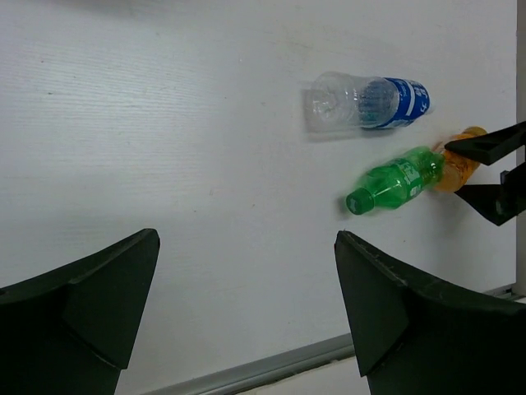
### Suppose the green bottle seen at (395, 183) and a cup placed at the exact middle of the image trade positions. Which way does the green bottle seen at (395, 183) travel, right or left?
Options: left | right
left

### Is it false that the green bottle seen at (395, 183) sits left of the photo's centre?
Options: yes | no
yes

